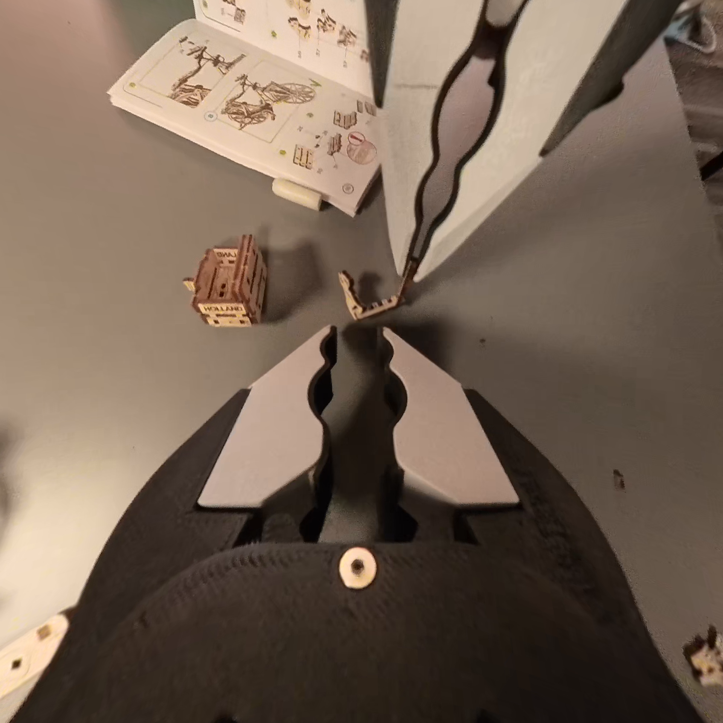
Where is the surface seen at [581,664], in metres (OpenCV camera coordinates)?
(0.030, 0.041, 0.041)

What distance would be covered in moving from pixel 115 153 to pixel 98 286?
8.6 centimetres

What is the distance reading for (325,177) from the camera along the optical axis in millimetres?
176

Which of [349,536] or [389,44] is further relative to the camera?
[349,536]

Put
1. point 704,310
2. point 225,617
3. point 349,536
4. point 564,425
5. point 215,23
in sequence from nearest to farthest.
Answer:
point 225,617, point 349,536, point 564,425, point 704,310, point 215,23

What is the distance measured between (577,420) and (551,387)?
0.067ft

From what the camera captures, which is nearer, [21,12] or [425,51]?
[425,51]

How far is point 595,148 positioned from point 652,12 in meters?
0.16

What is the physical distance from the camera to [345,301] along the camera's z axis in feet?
0.54

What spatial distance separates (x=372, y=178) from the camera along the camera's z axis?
17.9 cm

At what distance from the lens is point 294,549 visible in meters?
0.05

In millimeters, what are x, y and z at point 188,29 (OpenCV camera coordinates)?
(-114, -219, 200)

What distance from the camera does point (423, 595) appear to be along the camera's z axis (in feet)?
0.15

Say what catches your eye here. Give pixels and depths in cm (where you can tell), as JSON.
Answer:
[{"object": "instruction booklet", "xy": [250, 113], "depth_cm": 18.3}, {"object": "tabletop", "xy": [98, 352], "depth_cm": 14.9}, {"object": "cream-coloured stick", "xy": [297, 192], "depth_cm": 17.2}, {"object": "wooden crate", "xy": [231, 289]}]

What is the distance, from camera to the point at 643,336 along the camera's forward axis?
17.3 centimetres

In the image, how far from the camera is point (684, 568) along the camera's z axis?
0.469ft

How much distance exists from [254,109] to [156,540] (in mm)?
226

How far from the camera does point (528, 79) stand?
94 millimetres
